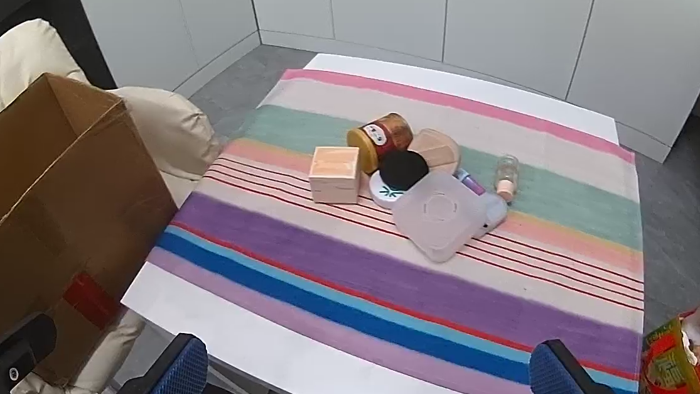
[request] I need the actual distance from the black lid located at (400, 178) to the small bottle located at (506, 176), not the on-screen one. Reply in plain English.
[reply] Close to 128 millimetres.
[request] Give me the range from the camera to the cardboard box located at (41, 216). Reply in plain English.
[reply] Estimated at 275 millimetres.
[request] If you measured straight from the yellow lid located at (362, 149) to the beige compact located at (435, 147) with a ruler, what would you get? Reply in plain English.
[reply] I'd say 84 millimetres.
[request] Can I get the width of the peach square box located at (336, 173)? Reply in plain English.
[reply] Just about 57 millimetres.
